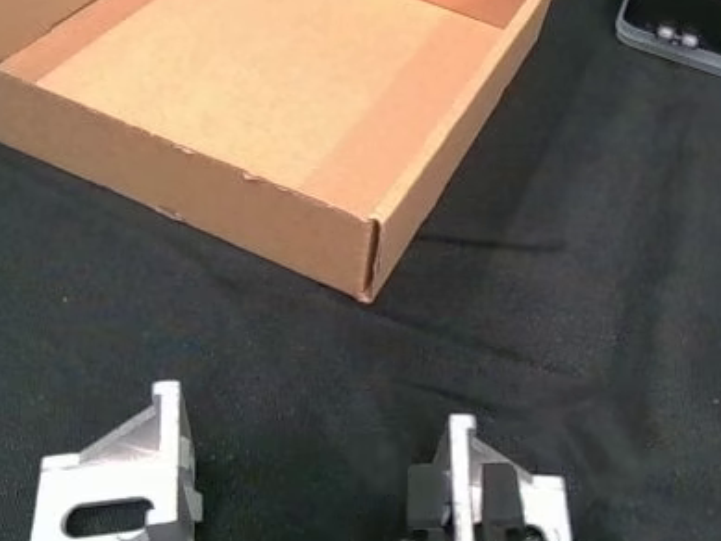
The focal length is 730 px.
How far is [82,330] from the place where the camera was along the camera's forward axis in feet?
0.77

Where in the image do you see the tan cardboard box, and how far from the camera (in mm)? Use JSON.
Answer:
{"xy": [151, 180], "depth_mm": 257}

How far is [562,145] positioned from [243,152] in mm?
139

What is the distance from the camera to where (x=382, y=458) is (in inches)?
8.53

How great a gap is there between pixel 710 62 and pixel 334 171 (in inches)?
8.54

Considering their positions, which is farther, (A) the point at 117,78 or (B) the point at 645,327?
(A) the point at 117,78

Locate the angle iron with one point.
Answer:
[458, 460]

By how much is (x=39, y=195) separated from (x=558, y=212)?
19.7 centimetres

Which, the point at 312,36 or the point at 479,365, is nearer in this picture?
the point at 479,365

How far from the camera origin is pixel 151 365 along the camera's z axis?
0.23m

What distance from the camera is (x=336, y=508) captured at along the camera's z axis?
8.11 inches

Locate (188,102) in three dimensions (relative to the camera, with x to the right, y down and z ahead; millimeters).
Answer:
(-72, -71, 308)

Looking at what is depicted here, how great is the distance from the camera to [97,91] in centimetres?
30.7

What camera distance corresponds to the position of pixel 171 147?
23.8 cm

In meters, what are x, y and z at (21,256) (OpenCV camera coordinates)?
(-0.113, -0.005, 0.251)

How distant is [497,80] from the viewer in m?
0.30

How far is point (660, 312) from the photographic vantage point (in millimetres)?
262
